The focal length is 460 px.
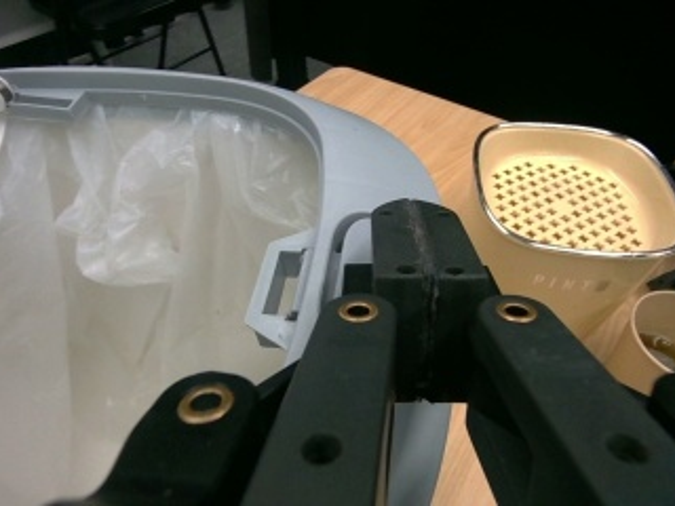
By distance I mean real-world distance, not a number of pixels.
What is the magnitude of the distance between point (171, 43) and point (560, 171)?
7.176 ft

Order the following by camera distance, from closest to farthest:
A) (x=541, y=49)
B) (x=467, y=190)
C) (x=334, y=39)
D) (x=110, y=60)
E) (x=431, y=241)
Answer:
(x=431, y=241) → (x=467, y=190) → (x=541, y=49) → (x=334, y=39) → (x=110, y=60)

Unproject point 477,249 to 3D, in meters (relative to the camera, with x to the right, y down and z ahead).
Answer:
(0.103, -0.002, 0.329)

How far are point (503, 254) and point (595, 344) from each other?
0.15 metres

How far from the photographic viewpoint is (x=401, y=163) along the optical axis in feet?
0.47

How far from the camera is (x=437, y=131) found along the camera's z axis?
0.58m

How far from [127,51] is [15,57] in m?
0.41

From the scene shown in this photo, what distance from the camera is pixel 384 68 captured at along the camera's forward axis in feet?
3.86

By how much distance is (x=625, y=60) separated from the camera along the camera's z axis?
28.22 inches

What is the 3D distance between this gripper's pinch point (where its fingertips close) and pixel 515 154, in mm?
301

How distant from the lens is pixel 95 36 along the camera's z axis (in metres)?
1.51

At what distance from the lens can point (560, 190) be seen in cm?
34.5

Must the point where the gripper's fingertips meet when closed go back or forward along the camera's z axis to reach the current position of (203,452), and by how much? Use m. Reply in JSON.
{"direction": "back", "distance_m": 0.057}

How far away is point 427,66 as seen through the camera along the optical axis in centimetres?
106.0

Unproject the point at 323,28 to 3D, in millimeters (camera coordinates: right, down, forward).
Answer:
(-36, -634, 1297)

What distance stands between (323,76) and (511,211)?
1.468 ft

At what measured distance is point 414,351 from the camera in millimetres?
85

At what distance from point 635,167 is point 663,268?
0.14 m

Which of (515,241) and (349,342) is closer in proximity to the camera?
(349,342)

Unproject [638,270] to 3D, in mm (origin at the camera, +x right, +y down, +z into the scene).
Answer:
(195, 12, 279)

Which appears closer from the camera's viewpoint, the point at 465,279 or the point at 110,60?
the point at 465,279

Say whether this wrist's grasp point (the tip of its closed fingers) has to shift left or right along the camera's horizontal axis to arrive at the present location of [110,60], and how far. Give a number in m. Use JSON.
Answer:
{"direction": "left", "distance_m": 0.972}

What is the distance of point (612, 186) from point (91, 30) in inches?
64.91

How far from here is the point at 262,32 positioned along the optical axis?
1532 millimetres

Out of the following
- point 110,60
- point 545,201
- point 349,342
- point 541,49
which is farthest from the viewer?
point 110,60

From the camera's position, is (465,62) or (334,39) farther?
(334,39)

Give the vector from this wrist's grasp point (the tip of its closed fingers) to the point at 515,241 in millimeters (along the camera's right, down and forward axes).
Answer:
(95, -9, 176)
